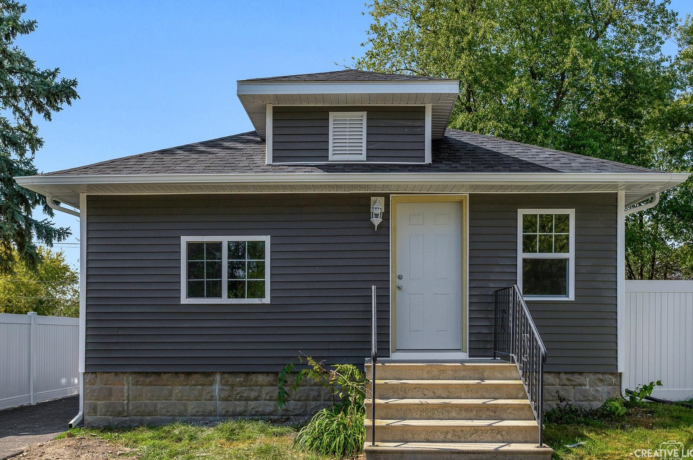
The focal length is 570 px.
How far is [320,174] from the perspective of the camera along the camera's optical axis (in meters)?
6.89

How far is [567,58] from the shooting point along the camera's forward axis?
15777 mm

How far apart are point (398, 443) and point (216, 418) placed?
2.73 m

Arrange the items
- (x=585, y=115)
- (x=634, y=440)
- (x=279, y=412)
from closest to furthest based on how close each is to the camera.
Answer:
(x=634, y=440), (x=279, y=412), (x=585, y=115)

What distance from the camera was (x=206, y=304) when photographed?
7.33 metres

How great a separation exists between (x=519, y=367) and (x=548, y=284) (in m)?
1.43

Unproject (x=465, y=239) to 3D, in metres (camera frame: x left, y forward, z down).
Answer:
(-1.55, 7.38, 0.12)

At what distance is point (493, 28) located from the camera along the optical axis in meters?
16.7

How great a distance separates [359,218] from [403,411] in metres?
2.56

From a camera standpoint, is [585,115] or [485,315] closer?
[485,315]

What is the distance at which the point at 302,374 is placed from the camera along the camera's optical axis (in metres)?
6.73

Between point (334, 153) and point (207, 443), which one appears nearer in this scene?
point (207, 443)

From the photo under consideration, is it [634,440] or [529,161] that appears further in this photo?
[529,161]

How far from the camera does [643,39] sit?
16.2 m

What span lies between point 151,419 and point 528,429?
454 cm

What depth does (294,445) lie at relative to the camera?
5858 mm

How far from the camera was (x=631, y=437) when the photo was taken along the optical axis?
5991 millimetres

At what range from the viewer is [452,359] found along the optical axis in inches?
274

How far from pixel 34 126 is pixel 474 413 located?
41.9ft

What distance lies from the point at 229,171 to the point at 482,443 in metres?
4.40

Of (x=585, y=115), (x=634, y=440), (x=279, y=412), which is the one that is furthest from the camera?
(x=585, y=115)

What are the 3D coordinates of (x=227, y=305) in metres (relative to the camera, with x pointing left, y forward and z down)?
(1.53, 7.33, 0.97)

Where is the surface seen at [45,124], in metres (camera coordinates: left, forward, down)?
(7.42, 14.12, -2.60)
